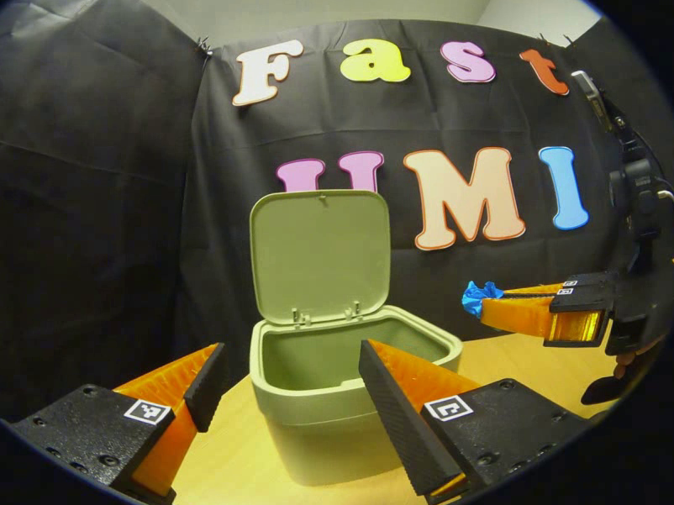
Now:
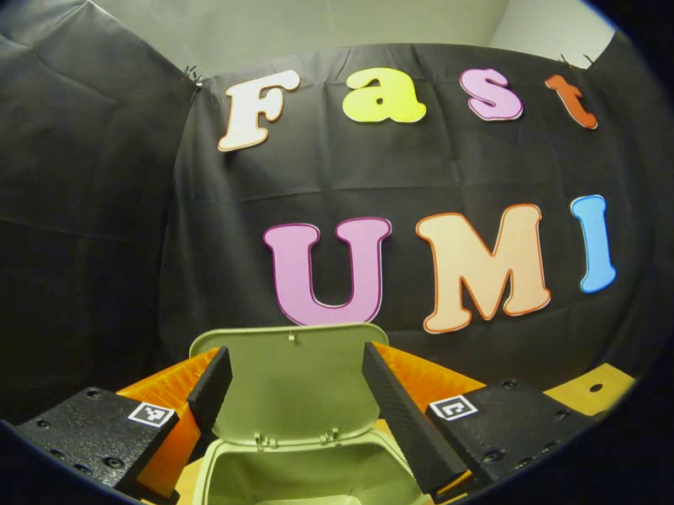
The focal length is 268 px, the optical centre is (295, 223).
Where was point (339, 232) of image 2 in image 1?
[341, 163]
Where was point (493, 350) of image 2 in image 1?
[480, 271]
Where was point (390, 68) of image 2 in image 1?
[380, 39]
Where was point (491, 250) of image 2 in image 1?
[467, 181]
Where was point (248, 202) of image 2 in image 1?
[262, 145]
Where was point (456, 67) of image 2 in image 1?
[438, 39]
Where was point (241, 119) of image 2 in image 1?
[252, 80]
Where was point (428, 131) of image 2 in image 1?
[412, 88]
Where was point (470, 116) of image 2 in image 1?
[448, 78]
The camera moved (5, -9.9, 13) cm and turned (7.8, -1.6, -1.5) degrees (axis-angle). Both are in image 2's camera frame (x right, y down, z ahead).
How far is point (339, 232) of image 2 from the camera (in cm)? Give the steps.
Same point in image 1: (341, 163)
Lens distortion: too large to triangulate
Depth by eye ≈ 60.7 cm
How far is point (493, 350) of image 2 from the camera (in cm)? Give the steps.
Same point in image 1: (480, 271)
Lens distortion: too large to triangulate
Depth by eye ≈ 43.6 cm
